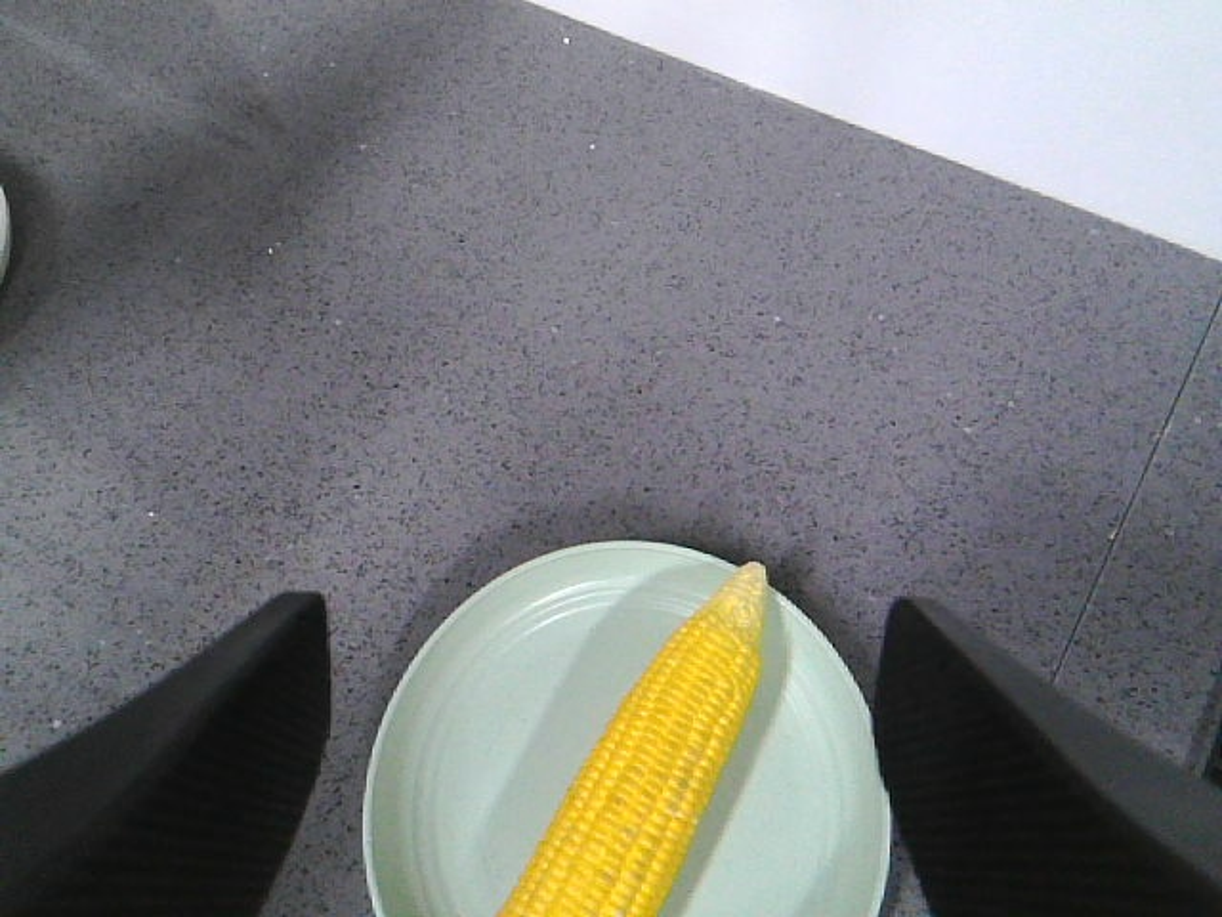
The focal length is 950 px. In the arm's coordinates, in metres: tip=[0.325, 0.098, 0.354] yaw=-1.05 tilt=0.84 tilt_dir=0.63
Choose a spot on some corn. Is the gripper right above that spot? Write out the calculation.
Corn: pixel (613, 849)
Going straight down, the gripper lands at: (677, 821)
Offset right in the image ≈ -0.022 m
Offset up in the image ≈ -0.010 m
Image right, in the arm's axes = (cos(yaw), sin(yaw)) = (cos(-1.05), sin(-1.05)) = (0.498, -0.867)
Image up, in the arm's axes = (-sin(yaw), cos(yaw)) = (0.867, 0.498)
Move = offset right × image right + offset up × image up = -0.022 × (0.498, -0.867) + (-0.010) × (0.867, 0.498) = (-0.020, 0.014) m
New position = tip + move = (0.325, 0.098) + (-0.020, 0.014) = (0.305, 0.112) m
Length of the move = √((-0.020)² + 0.014²) = 0.024 m
Lined up (within 0.02 m)? 0.024 ≥ 0.02, so no
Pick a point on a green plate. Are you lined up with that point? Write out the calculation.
Green plate: pixel (506, 698)
Going straight down, the gripper lands at: (677, 821)
Offset right in the image ≈ -0.071 m
Offset up in the image ≈ 0.050 m
Image right, in the arm's axes = (cos(yaw), sin(yaw)) = (cos(-1.05), sin(-1.05)) = (0.498, -0.867)
Image up, in the arm's axes = (-sin(yaw), cos(yaw)) = (0.867, 0.498)
Move = offset right × image right + offset up × image up = -0.071 × (0.498, -0.867) + 0.050 × (0.867, 0.498) = (0.008, 0.086) m
New position = tip + move = (0.325, 0.098) + (0.008, 0.086) = (0.333, 0.184) m
Length of the move = √(0.008² + 0.086²) = 0.086 m
Lined up (within 0.02 m)? 0.086 ≥ 0.02, so no
